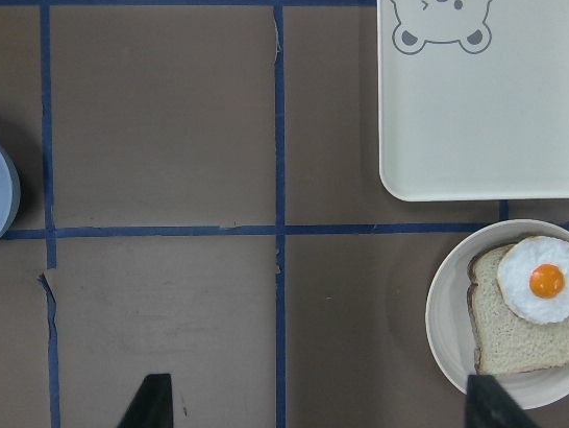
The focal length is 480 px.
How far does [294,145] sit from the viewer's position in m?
0.507

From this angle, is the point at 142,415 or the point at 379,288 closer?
the point at 142,415

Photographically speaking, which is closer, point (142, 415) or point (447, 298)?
point (142, 415)

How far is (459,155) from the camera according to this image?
51.3 cm

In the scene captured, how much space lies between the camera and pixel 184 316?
1.668 feet

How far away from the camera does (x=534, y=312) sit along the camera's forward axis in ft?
1.635

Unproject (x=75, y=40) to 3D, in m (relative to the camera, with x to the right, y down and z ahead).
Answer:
(-0.214, -0.178, 0.491)

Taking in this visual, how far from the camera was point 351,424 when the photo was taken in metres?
0.522

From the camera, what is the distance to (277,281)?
0.512 m

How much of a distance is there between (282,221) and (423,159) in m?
0.162

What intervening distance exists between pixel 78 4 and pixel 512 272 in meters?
0.521

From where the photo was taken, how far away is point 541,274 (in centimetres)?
49.4

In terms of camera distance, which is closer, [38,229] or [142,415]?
[142,415]

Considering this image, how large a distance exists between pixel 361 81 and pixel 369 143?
6.5 cm

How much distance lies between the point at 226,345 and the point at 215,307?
0.042 meters

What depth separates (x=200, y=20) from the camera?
1.629 ft

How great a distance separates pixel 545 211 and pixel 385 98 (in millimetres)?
212

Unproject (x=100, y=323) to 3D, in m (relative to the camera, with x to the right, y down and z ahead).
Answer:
(-0.193, 0.114, 0.504)

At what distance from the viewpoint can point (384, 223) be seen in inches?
20.26

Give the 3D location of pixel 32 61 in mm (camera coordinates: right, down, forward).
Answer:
(-258, -156, 490)

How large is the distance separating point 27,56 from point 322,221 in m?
0.348
